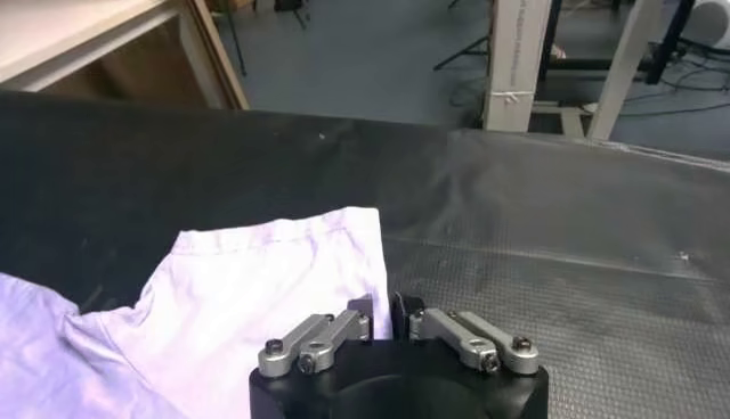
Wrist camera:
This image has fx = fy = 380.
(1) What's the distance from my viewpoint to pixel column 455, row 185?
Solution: 29.7 cm
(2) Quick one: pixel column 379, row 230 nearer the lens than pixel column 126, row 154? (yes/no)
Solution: Yes
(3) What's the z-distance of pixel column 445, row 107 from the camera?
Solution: 187.9 cm
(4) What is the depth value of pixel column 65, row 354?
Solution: 22.9 cm
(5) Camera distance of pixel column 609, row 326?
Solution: 20.5 cm
